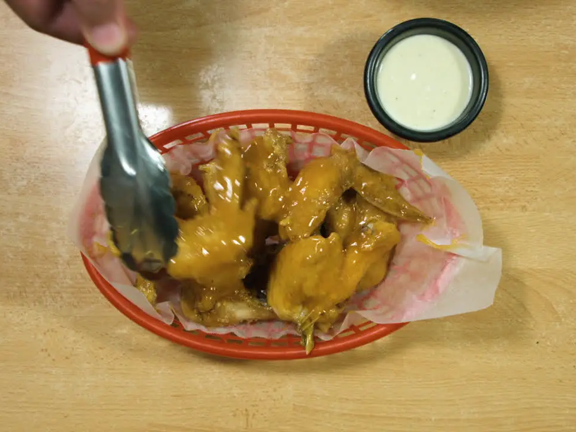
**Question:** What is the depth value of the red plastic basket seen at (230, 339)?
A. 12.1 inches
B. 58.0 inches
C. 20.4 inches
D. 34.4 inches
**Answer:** C.

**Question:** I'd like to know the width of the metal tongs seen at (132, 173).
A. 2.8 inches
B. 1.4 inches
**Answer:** B.

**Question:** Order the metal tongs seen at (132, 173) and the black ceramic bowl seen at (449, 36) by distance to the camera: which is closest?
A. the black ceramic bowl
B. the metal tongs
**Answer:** B.

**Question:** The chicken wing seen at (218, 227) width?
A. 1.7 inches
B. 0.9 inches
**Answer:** A.

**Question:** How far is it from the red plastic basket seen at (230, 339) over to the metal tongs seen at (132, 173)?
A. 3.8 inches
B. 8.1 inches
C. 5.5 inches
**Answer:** C.

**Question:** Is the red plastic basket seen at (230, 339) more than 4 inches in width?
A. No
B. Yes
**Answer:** B.

